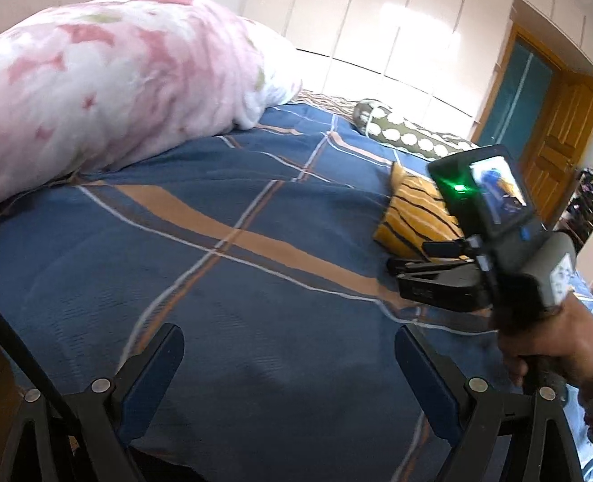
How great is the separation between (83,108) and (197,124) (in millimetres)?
185

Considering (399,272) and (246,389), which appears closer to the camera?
(246,389)

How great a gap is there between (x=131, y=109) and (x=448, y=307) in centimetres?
32.2

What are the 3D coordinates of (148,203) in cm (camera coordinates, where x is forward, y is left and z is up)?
(23.4, 14.1, 3.6)

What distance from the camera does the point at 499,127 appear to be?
248.1 centimetres

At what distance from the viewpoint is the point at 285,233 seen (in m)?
0.267

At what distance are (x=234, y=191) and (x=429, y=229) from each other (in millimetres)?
230

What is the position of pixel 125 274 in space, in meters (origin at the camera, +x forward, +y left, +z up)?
(0.164, 0.119, -0.022)

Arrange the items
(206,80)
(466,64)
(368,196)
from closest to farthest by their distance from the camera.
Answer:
(206,80) < (368,196) < (466,64)

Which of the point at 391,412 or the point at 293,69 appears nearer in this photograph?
the point at 391,412

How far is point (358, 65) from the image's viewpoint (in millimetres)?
1855

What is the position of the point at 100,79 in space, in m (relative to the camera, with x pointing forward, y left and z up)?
(0.155, 0.160, 0.135)

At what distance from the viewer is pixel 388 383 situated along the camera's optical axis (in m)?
0.158

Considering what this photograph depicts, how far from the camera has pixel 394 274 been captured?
10.21 inches

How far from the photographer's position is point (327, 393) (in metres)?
0.144

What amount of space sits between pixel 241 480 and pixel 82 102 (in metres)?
0.278

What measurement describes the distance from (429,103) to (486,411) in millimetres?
2456

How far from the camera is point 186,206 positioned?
0.254 metres

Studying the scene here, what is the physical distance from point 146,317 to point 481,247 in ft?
0.700

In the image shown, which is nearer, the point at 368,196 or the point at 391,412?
the point at 391,412

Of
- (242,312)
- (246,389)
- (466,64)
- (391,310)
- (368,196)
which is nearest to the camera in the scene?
(246,389)

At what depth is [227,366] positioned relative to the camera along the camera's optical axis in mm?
140

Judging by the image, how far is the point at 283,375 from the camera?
0.479ft
